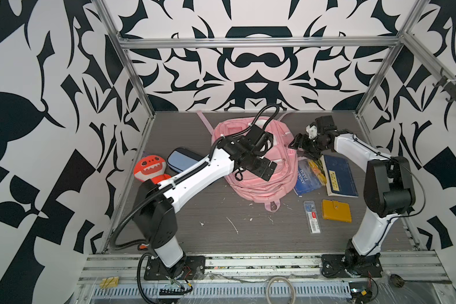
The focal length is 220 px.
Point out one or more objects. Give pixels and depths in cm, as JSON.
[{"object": "yellow tape piece", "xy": [109, 282], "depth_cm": 71.4}, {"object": "clear pen refill box", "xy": [311, 215], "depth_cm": 85.5}]
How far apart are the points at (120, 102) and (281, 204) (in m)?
0.847
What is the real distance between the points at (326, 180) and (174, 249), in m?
0.648
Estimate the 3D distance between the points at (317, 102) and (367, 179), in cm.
78.2
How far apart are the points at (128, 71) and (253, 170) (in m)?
0.786
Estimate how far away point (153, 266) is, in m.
0.753
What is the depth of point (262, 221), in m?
0.866
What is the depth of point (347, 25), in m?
0.927
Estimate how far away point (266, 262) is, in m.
0.774
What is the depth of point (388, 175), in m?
0.560
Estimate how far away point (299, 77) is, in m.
1.123
